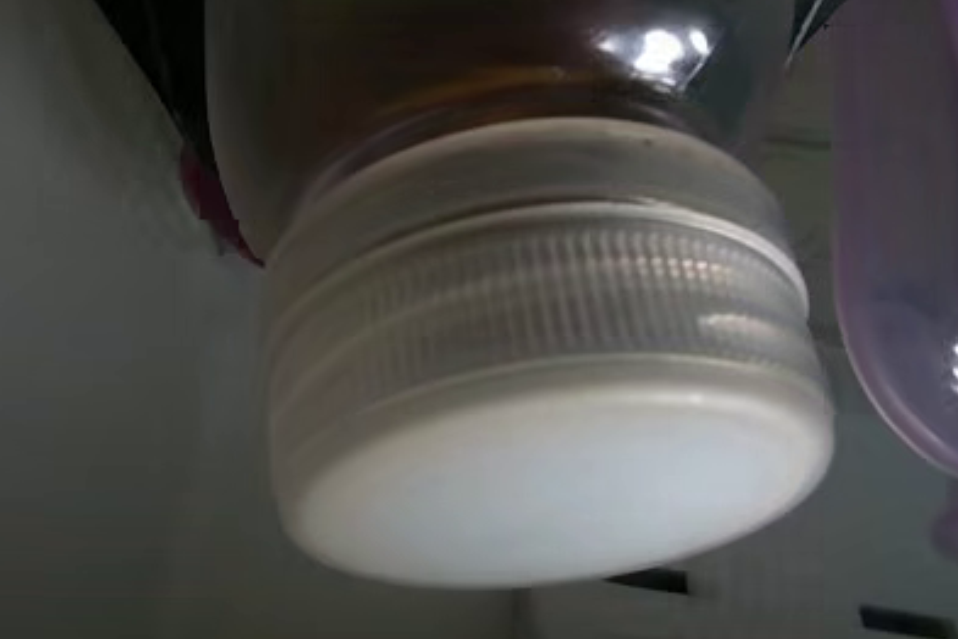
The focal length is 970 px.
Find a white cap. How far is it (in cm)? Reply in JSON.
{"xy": [547, 376], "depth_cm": 5.7}
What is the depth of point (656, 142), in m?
0.062
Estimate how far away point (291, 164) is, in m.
0.070
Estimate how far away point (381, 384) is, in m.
0.060
